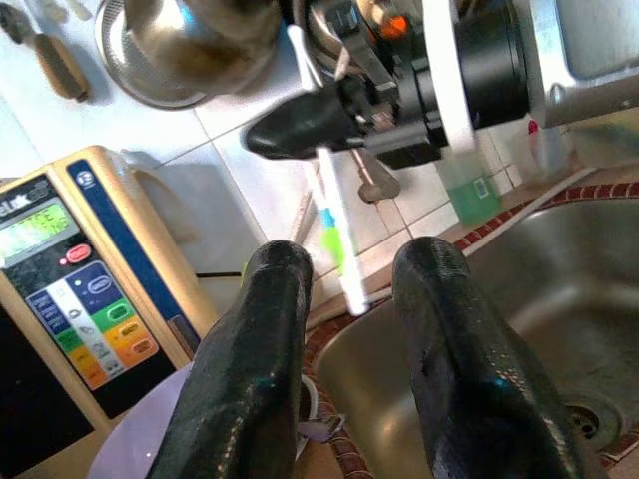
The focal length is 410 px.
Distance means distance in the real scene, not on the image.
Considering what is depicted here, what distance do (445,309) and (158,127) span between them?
0.535 m

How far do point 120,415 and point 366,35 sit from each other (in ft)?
1.235

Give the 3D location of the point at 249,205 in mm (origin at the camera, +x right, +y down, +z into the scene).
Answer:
(-100, -47, 550)

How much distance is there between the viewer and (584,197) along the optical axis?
0.498 m

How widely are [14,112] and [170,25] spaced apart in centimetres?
23.6

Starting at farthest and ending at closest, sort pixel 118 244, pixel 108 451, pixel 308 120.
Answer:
1. pixel 118 244
2. pixel 108 451
3. pixel 308 120

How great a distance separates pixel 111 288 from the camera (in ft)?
1.182

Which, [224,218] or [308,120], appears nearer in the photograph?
[308,120]

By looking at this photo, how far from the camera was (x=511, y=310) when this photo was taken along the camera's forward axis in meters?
0.525

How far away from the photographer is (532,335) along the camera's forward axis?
51.0 cm

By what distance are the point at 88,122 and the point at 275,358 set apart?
1.815 feet

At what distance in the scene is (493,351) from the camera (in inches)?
2.45

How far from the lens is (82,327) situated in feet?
1.167

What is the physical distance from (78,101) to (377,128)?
457 millimetres

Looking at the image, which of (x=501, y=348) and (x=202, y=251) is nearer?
(x=501, y=348)

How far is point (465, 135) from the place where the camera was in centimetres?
16.7

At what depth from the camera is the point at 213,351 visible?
0.065 meters

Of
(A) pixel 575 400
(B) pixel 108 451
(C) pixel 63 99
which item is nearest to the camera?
(B) pixel 108 451

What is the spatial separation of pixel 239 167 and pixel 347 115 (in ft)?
1.228

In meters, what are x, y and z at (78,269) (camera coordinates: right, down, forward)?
(-0.216, 0.027, 0.354)

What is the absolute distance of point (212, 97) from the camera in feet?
1.752

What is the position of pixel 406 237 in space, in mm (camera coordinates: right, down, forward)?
(126, -4, 601)

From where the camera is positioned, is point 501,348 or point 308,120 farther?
point 308,120
